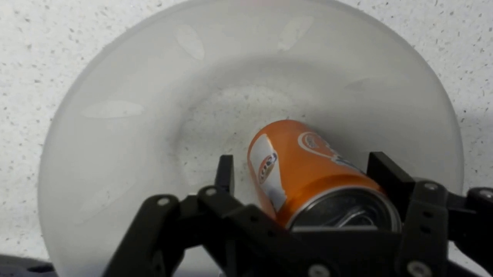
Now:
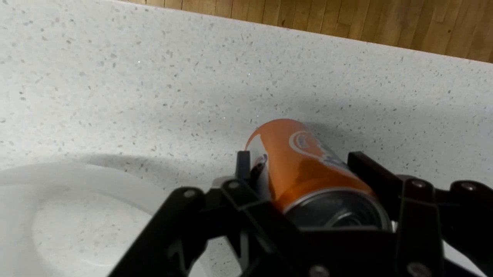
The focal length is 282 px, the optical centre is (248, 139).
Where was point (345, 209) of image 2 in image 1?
moved
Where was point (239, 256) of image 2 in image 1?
on the gripper
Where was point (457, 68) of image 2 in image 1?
out of view
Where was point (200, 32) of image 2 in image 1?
out of view
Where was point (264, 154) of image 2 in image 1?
moved
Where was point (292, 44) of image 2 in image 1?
out of view
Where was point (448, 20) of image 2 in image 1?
out of view
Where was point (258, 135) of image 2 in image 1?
moved
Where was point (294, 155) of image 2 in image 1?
moved
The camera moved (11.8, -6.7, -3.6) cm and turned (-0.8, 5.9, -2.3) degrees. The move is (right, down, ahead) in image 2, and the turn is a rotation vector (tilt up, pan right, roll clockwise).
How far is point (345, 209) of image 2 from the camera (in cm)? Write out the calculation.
Same point in image 1: it moved, so can't triangulate
Estimated depth ≈ 12.1 cm
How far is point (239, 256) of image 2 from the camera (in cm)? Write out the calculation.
Same point in image 1: it moves with the camera, so can't triangulate
Estimated depth ≈ 11.3 cm
